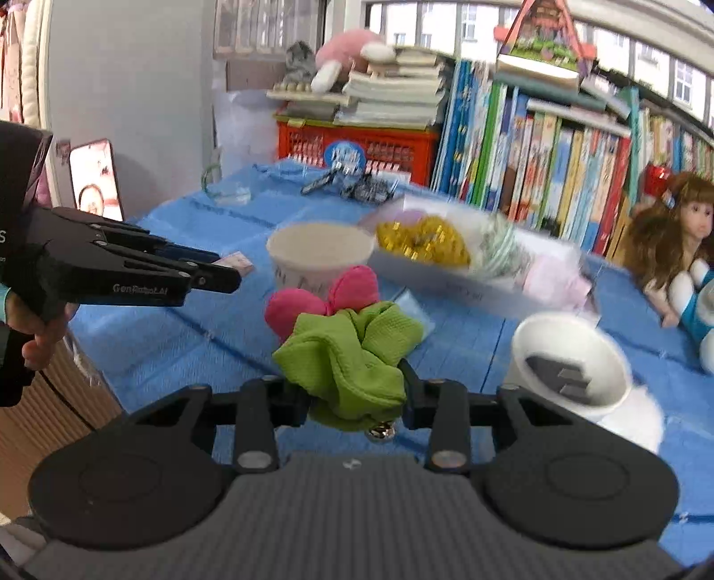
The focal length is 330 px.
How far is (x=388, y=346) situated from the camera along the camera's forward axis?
126mm

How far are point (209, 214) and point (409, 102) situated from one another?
0.399m

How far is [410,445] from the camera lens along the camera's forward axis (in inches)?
7.56

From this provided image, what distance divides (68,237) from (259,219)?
357 mm

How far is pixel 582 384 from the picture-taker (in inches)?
5.83

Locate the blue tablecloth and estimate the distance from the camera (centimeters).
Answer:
(188, 339), 26.1 centimeters

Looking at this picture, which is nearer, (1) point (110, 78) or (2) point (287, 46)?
(1) point (110, 78)

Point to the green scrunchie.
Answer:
(353, 357)

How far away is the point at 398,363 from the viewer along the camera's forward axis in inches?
4.91

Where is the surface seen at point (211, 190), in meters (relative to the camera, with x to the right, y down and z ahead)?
(-0.243, -0.161, 0.524)

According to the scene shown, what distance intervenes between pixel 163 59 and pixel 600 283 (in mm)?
801

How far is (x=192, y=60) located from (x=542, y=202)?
708 millimetres

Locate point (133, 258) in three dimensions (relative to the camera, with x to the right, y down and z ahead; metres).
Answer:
(-0.118, -0.013, 0.151)

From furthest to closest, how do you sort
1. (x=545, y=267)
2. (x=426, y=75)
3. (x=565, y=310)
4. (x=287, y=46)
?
1. (x=287, y=46)
2. (x=426, y=75)
3. (x=545, y=267)
4. (x=565, y=310)

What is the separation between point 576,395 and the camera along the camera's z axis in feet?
0.466

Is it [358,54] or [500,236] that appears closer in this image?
[500,236]

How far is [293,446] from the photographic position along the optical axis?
18.8cm

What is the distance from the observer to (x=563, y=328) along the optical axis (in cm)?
16.7

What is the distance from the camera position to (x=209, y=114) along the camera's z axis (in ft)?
1.821
